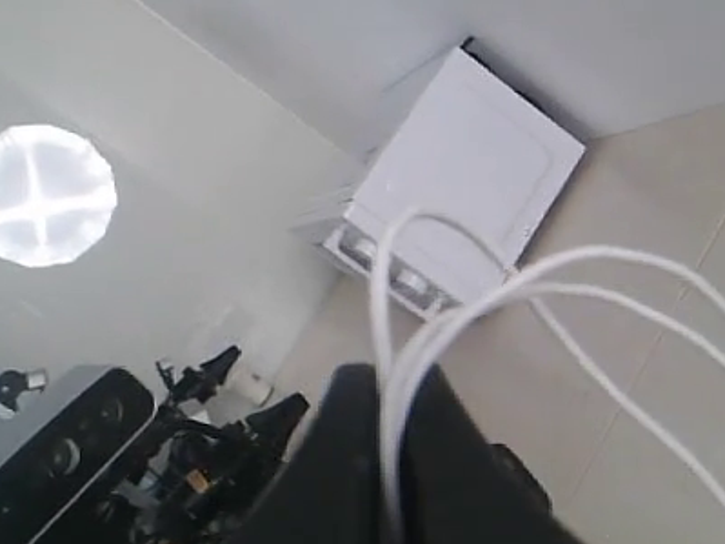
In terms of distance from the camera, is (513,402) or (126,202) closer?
(513,402)

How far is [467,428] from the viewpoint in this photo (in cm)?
9.9

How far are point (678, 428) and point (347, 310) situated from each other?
4.052 feet

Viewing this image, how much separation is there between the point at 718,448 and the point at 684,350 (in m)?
0.133

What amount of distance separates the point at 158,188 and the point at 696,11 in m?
1.507

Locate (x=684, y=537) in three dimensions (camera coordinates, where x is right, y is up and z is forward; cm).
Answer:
(24.6, -20.1, 71.4)

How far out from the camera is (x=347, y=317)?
6.385ft

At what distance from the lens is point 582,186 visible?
1.281 metres

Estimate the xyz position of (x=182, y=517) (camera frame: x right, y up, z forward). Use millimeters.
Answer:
(-221, -300, 1151)

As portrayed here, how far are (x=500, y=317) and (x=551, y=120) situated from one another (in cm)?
31.3

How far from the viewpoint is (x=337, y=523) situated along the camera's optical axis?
82 mm

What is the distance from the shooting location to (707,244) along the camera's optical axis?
36.26 inches

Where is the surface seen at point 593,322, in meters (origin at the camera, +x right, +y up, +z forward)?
(0.263, -0.057, 1.030)

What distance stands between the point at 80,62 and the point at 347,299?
0.849 metres

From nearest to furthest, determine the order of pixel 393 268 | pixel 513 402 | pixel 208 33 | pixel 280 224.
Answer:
pixel 513 402, pixel 393 268, pixel 208 33, pixel 280 224

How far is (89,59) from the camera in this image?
2.109m

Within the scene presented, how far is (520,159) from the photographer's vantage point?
130.6 cm

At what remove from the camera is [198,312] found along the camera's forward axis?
87.83 inches

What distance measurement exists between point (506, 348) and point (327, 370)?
71.4 centimetres

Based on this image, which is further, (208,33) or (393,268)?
(208,33)

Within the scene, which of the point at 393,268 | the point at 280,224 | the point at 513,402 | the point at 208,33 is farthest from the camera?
the point at 280,224

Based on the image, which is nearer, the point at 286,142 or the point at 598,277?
the point at 598,277

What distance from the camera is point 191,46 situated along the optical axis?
7.084ft
